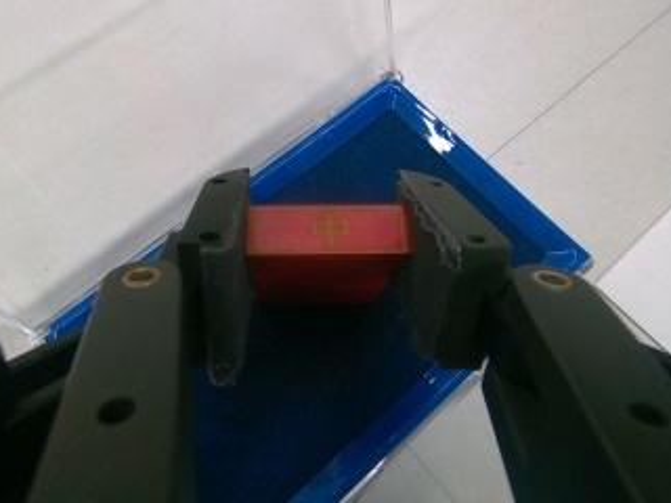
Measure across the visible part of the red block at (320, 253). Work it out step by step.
Real size ≈ 3.1 cm
Endpoints: (248, 253), (409, 253)
Apparent size = 409 − 248 = 161 px
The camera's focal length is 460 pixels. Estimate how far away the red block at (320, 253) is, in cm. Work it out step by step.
Distance from the camera = focal length × real size ÷ apparent size = 460 × 3.1 ÷ 161 = 8.9 cm
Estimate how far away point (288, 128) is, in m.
0.16
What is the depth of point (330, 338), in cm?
12.4
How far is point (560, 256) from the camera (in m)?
0.13
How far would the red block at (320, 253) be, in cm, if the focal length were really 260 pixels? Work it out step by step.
Distance from the camera = focal length × real size ÷ apparent size = 260 × 3.1 ÷ 161 = 5.0 cm
